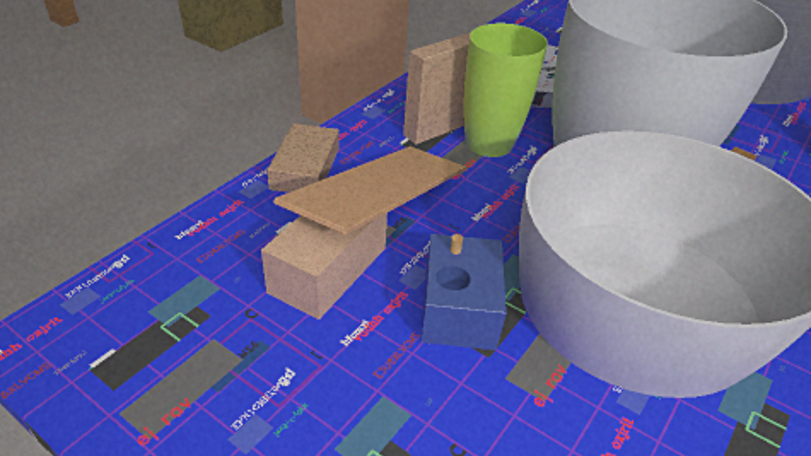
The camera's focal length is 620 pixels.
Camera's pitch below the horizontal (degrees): 40
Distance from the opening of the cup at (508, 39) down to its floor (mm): 103
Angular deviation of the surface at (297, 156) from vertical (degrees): 90
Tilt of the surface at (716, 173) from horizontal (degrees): 85
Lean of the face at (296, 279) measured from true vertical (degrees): 0
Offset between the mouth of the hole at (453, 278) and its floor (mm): 19
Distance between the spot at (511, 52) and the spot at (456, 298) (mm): 306
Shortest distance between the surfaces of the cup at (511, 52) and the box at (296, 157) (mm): 126
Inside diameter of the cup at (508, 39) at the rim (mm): 69
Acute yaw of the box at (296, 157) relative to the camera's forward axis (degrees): 6
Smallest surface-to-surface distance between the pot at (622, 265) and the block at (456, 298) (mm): 12
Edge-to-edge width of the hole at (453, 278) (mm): 25
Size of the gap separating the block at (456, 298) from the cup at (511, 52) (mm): 168
